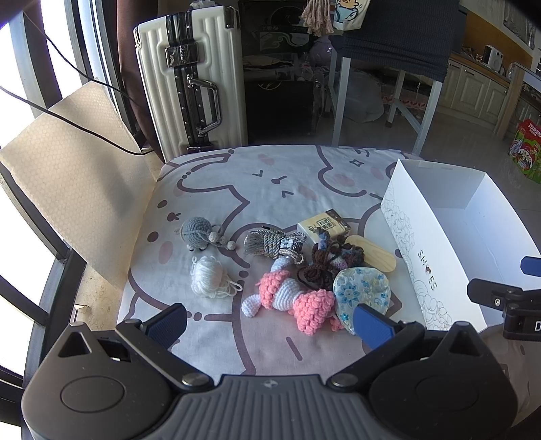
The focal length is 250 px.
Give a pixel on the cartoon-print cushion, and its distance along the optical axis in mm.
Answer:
[271, 189], 494 mm

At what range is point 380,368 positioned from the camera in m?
0.063

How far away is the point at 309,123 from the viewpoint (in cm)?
89.3

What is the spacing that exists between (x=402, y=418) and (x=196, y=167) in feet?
1.928

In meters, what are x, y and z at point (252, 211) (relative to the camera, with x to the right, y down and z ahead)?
(-0.033, -0.066, 0.457)

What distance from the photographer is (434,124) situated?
45.41 inches

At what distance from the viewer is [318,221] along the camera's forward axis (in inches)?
15.97

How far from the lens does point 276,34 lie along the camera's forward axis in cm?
92.5

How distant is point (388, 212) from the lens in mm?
427

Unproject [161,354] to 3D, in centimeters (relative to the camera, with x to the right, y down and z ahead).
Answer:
(-3.5, 3.4, 7.0)

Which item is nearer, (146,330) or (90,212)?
(146,330)

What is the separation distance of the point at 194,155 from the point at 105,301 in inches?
15.45

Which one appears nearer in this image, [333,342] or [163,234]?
[333,342]

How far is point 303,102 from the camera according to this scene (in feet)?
2.697

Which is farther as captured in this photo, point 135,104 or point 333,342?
point 135,104

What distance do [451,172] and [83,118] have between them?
27.44 inches

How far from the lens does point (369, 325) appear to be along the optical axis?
0.116 m

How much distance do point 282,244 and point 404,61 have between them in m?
0.708
